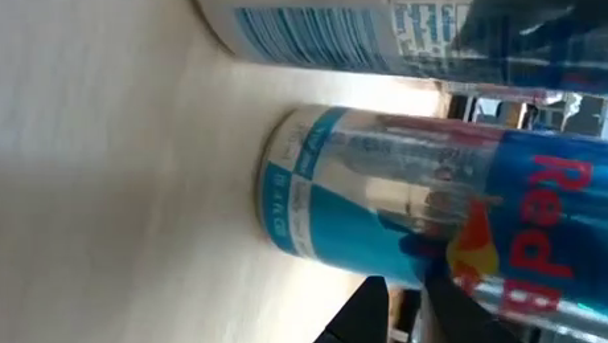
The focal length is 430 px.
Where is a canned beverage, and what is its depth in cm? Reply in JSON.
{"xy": [596, 236], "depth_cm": 9.7}
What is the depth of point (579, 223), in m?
0.099
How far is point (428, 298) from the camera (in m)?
0.092
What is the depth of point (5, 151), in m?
0.069
